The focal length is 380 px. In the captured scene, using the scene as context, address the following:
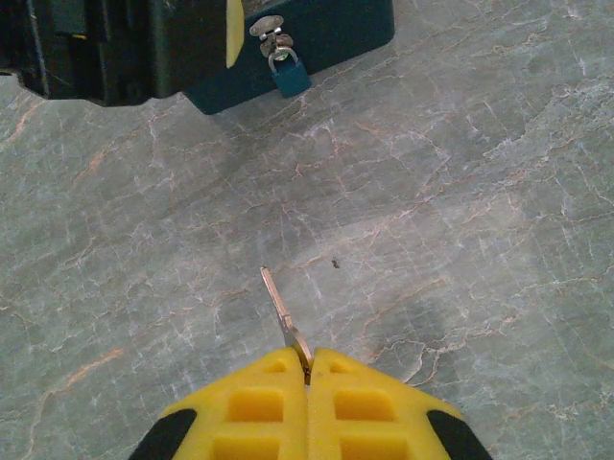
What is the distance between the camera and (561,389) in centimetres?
20.5

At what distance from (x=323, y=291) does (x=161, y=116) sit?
8.30 inches

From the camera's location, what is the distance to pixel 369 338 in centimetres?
23.8

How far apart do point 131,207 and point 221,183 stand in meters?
0.083

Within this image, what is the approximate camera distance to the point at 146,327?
0.281 metres

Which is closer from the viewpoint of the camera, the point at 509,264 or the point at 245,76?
the point at 509,264

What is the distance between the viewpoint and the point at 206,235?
0.286m

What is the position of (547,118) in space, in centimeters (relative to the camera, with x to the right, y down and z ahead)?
(15.3, -7.0, 24.1)

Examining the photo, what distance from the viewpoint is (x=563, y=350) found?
209mm

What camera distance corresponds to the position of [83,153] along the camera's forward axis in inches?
13.38

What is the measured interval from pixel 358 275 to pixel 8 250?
319 millimetres

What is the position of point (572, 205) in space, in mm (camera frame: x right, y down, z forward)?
(158, -13, 225)

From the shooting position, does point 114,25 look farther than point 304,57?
No

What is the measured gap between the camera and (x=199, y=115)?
1.035 ft

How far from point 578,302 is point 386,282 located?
0.109 m

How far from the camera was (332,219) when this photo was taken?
26.3 cm

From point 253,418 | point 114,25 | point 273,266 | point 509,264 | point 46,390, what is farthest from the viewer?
point 46,390
